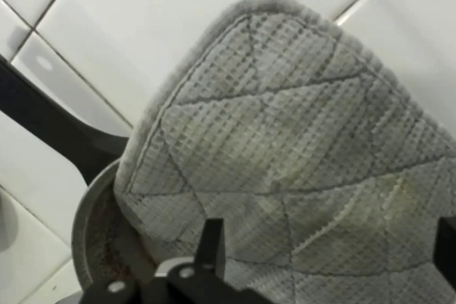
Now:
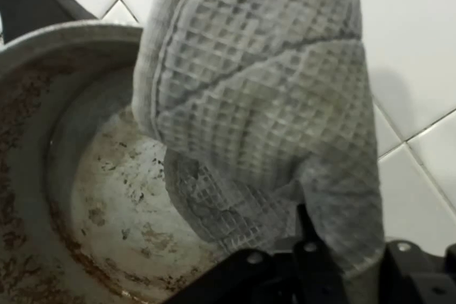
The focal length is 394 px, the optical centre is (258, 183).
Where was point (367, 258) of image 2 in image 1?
on the gripper
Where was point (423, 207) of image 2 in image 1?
hidden
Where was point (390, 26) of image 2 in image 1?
[403, 56]
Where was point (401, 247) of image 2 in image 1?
on the gripper
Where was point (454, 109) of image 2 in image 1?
out of view
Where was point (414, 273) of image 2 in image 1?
on the gripper
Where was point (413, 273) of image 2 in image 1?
on the gripper
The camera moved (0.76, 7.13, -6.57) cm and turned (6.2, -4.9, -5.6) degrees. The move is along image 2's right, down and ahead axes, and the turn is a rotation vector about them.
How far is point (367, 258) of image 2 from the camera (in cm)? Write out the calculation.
Match in image 1: it moves with the camera, so can't triangulate
Depth by eye ≈ 12.3 cm
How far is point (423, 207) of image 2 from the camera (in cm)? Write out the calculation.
Match in image 1: hidden, so can't triangulate
Depth by eye ≈ 30.2 cm
